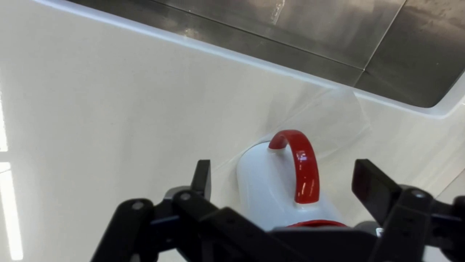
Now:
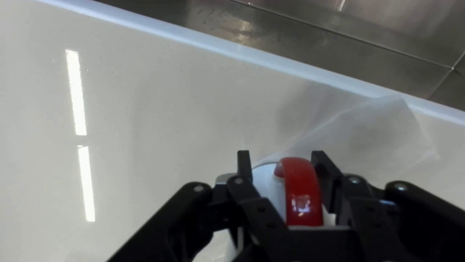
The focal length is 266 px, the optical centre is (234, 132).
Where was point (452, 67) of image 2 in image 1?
[363, 69]
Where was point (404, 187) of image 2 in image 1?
on the gripper
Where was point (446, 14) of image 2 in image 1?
[355, 30]
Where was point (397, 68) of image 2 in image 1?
[328, 71]
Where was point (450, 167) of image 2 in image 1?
[379, 132]
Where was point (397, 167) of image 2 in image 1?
[348, 137]
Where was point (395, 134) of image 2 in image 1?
[345, 112]
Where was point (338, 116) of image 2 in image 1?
[308, 103]
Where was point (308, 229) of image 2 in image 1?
on the gripper
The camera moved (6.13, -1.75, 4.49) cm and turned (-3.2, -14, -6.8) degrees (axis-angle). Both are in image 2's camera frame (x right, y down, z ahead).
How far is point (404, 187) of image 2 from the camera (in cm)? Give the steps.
Same point in image 1: it moves with the camera, so can't triangulate
Depth ≈ 11.6 cm
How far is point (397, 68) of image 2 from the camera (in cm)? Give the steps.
Same point in image 1: (328, 71)
Lens distortion: small
Corrected for the turn = (328, 71) rotated by (3.2, 14, 6.8) degrees = (421, 63)
Parallax in x = 421 - 397 = 24 px
Pixels from centre = 421 - 234 = 187 px
Depth = (focal length · move right - pixels from centre · move ahead) / parallax = (266 · 6.13 - 187 · 4.49) / 24 = (1630.58 - 839.63) / 24 = 790.95 / 24 = 33.0 cm
